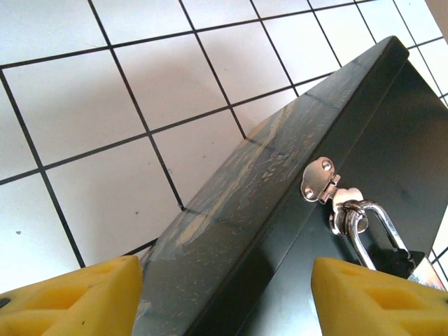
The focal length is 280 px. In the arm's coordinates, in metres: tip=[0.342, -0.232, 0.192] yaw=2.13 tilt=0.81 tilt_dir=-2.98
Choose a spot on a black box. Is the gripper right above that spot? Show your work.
Black box: pixel (266, 182)
Spot straight below the gripper: (214, 268)
Offset right in the image ≈ 0.033 m
Offset up in the image ≈ 0.038 m
Image right, in the arm's axes = (cos(yaw), sin(yaw)) = (cos(2.13), sin(2.13)) = (-0.531, 0.848)
Image up, in the arm's axes = (-sin(yaw), cos(yaw)) = (-0.848, -0.531)
Move = offset right × image right + offset up × image up = 0.033 × (-0.531, 0.848) + 0.038 × (-0.848, -0.531) = (-0.050, 0.008) m
Target = tip + move = (0.342, -0.232) + (-0.050, 0.008) = (0.292, -0.224) m
Distance to move = √((-0.050)² + 0.008²) = 0.051 m
Lined up (within 0.02 m)? 0.051 ≥ 0.02, so no
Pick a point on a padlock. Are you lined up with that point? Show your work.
Padlock: pixel (371, 234)
Spot straight below the gripper: (214, 268)
Offset right in the image ≈ 0.069 m
Offset up in the image ≈ 0.012 m
Image right, in the arm's axes = (cos(yaw), sin(yaw)) = (cos(2.13), sin(2.13)) = (-0.531, 0.848)
Image up, in the arm's axes = (-sin(yaw), cos(yaw)) = (-0.848, -0.531)
Move = offset right × image right + offset up × image up = 0.069 × (-0.531, 0.848) + 0.012 × (-0.848, -0.531) = (-0.047, 0.052) m
Target = tip + move = (0.342, -0.232) + (-0.047, 0.052) = (0.295, -0.180) m
Distance to move = √((-0.047)² + 0.052²) = 0.070 m
Lined up (within 0.02 m)? 0.070 ≥ 0.02, so no
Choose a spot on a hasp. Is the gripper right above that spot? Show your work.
Hasp: pixel (318, 180)
Spot straight below the gripper: (214, 268)
Offset right in the image ≈ 0.041 m
Offset up in the image ≈ 0.034 m
Image right, in the arm's axes = (cos(yaw), sin(yaw)) = (cos(2.13), sin(2.13)) = (-0.531, 0.848)
Image up, in the arm's axes = (-sin(yaw), cos(yaw)) = (-0.848, -0.531)
Move = offset right × image right + offset up × image up = 0.041 × (-0.531, 0.848) + 0.034 × (-0.848, -0.531) = (-0.051, 0.017) m
Target = tip + move = (0.342, -0.232) + (-0.051, 0.017) = (0.291, -0.215) m
Distance to move = √((-0.051)² + 0.017²) = 0.054 m
Lined up (within 0.02 m)? 0.054 ≥ 0.02, so no
